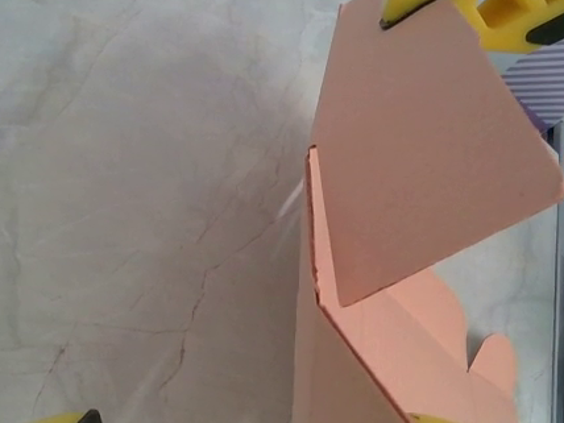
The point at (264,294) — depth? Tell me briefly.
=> Measured from the camera, the point at (264,294) is 10.8 inches away.
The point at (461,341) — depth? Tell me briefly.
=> Measured from the camera, the point at (461,341) is 13.3 inches away.
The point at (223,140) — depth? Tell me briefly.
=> Measured from the camera, the point at (223,140) is 12.5 inches away.
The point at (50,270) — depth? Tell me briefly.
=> Measured from the camera, the point at (50,270) is 8.6 inches away.
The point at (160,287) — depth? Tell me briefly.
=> Measured from the camera, the point at (160,287) is 9.6 inches away.
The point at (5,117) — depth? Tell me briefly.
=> Measured from the camera, the point at (5,117) is 9.6 inches away.
